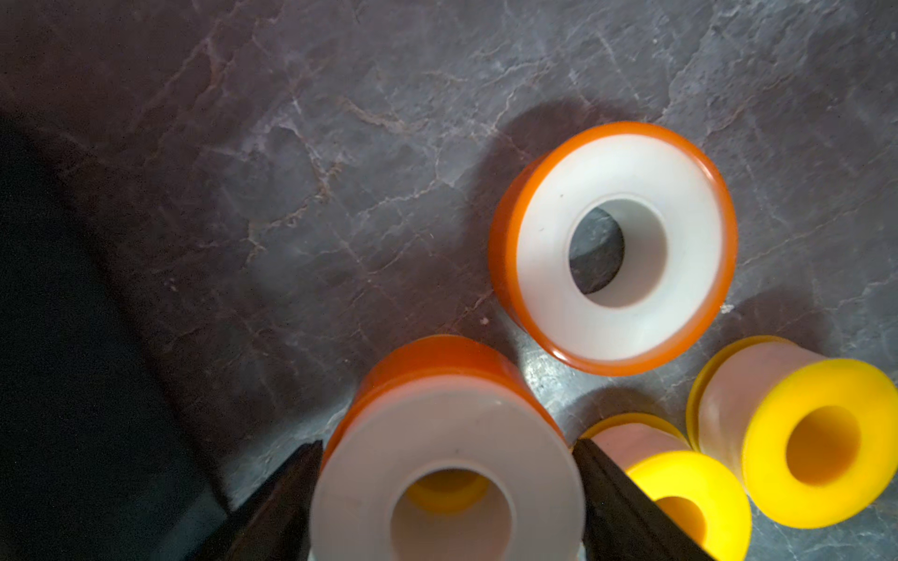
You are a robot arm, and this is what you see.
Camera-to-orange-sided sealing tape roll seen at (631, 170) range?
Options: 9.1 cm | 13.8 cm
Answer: 9.1 cm
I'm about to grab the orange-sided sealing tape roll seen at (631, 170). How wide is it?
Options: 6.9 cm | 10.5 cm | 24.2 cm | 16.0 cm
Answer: 6.9 cm
